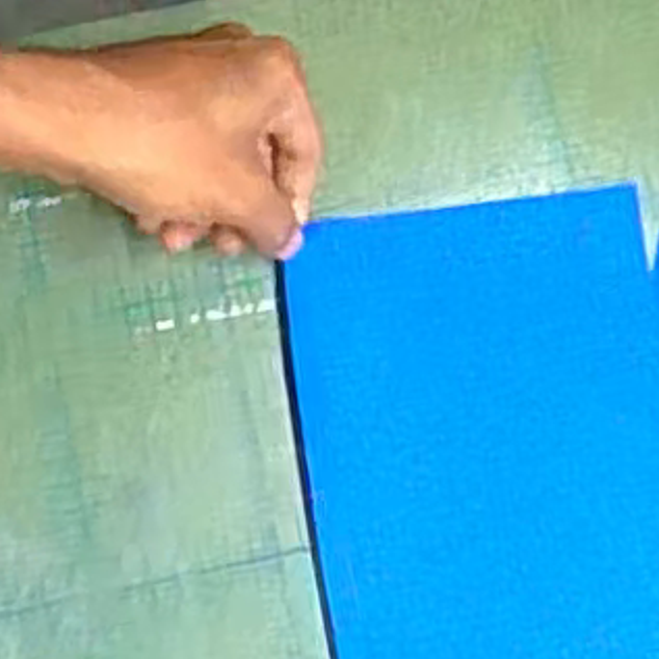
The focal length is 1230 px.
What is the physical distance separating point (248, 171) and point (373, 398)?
12.9cm

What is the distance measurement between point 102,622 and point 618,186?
0.877 feet

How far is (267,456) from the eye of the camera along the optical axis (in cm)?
48.4

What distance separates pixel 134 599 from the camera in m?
0.47

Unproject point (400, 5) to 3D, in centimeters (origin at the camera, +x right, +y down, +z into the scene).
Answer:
(3.0, -13.6, 50.7)

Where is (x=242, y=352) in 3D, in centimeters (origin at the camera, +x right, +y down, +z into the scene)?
(-3.5, 0.9, 48.7)

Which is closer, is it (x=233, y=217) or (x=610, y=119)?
(x=233, y=217)

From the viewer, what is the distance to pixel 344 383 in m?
0.50

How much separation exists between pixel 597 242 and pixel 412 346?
0.288 ft

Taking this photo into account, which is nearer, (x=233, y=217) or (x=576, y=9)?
(x=233, y=217)

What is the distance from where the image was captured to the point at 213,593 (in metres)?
0.48

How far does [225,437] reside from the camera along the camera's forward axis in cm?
48.4

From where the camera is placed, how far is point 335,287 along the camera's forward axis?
1.620ft

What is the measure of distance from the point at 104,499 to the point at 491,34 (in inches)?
9.71

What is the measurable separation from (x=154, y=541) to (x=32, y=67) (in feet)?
0.63

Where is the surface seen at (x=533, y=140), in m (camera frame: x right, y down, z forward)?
(0.084, -0.079, 0.512)

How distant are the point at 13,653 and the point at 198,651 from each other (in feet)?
0.23

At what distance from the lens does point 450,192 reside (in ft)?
1.65

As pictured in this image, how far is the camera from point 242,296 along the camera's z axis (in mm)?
486

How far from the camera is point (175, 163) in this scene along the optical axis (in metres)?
0.40
